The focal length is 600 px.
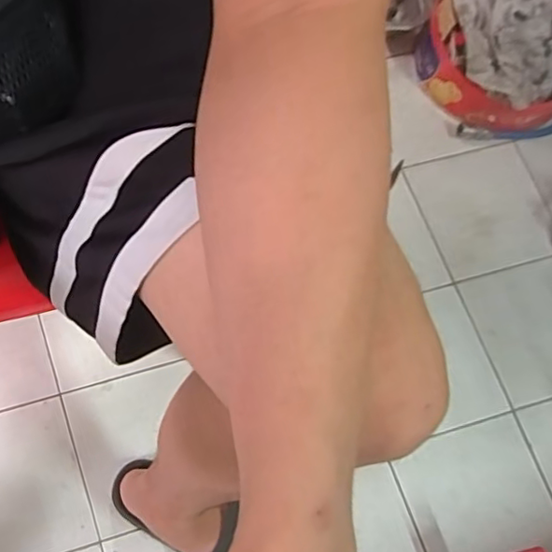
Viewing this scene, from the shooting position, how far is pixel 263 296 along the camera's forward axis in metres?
0.240

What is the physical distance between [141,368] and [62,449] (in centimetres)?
15.4

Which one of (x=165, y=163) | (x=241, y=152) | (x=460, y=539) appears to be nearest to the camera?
(x=241, y=152)

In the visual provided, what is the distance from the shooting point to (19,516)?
66.4cm

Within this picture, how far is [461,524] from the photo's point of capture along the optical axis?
0.799 metres

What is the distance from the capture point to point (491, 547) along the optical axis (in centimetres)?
79.2

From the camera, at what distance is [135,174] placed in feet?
1.025

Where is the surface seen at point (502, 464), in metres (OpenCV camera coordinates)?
(0.294, 0.260, 0.846)

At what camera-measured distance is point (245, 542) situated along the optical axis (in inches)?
8.26

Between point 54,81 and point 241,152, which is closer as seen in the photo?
point 241,152

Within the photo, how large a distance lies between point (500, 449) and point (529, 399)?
3.38 inches

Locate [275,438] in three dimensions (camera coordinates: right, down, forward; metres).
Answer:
(-0.001, 0.062, 0.221)

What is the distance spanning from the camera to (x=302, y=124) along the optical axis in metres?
0.255

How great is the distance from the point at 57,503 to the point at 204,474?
0.369 m

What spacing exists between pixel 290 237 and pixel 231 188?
0.035 m

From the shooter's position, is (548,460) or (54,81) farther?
(548,460)

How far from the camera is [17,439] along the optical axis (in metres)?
0.707

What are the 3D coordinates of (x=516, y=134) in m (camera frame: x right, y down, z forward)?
(0.353, -0.204, 1.062)

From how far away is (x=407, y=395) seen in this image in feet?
0.976

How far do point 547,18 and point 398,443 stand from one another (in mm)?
893

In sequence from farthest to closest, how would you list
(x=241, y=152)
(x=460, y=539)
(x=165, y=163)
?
1. (x=460, y=539)
2. (x=165, y=163)
3. (x=241, y=152)

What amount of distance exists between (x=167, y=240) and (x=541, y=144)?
0.904 meters

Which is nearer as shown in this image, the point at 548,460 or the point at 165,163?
the point at 165,163
